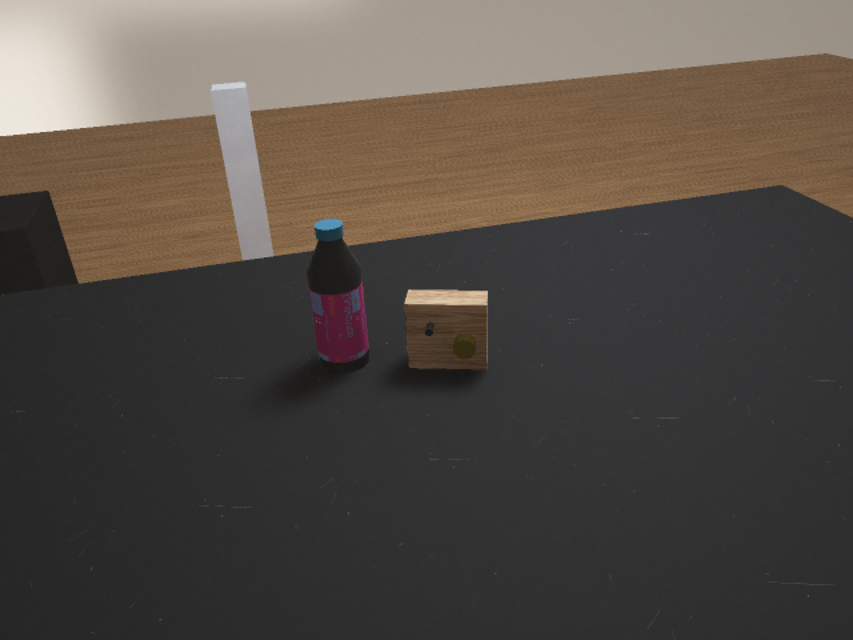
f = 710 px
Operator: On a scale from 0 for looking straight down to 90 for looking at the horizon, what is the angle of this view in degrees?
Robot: 60
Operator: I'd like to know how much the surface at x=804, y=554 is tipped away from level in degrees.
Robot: 0
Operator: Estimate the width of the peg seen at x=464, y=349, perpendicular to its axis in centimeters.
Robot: 2.5
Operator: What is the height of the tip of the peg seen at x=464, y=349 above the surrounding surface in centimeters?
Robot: 1.6
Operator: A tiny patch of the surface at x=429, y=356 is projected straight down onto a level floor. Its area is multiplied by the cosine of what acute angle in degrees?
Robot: 90
